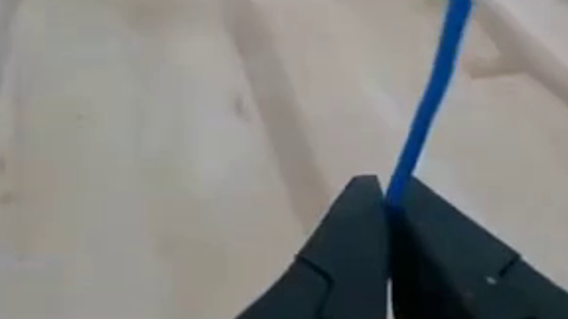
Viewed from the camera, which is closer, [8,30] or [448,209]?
[448,209]

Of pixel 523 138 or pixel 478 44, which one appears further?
pixel 478 44

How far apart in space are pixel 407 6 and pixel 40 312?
8.17 inches

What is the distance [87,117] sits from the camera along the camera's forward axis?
239mm

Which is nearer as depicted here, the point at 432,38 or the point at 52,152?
the point at 52,152

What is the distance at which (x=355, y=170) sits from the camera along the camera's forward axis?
21.5 centimetres

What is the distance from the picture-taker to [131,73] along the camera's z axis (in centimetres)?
25.9

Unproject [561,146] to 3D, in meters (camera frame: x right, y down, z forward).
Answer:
(0.100, -0.005, 0.223)

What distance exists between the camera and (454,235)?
0.079 meters

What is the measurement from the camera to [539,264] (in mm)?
184

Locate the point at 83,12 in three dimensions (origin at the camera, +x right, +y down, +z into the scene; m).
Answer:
(-0.092, -0.068, 0.296)

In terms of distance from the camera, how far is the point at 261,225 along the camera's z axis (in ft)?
0.651

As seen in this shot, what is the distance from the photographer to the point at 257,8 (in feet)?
0.978

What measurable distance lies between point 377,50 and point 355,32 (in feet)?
0.056

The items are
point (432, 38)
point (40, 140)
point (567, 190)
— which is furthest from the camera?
point (432, 38)

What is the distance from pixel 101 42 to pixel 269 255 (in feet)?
0.455

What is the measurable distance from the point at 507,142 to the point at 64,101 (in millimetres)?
166

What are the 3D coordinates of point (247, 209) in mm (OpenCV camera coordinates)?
(-11, 15, 203)

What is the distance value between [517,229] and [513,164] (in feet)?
0.099

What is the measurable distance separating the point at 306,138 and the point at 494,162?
6.6 centimetres

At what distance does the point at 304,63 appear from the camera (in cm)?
26.3

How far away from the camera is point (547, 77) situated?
0.253m

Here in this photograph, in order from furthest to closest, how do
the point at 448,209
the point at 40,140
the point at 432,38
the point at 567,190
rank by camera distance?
the point at 432,38, the point at 40,140, the point at 567,190, the point at 448,209
